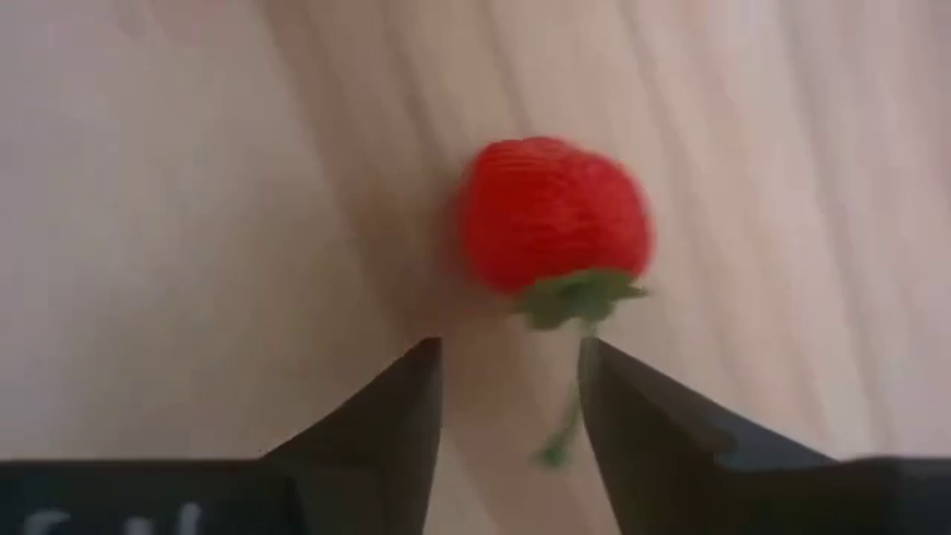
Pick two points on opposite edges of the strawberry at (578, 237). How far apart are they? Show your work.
True span ≈ 4.2 cm
Opposite edges: (456, 222), (652, 247)
Span in the image = √((652 − 456)² + (247 − 222)²) = 198 px
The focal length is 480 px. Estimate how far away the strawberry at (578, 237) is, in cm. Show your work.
Depth = focal length × true span / span in the image = 480 × 4.2 / 198 = 10.2 cm
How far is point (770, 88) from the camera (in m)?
0.15
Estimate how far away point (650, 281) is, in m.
0.14
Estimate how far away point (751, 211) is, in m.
0.15
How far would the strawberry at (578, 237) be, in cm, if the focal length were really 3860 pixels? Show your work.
Depth = focal length × true span / span in the image = 3860 × 4.2 / 198 = 81.9 cm
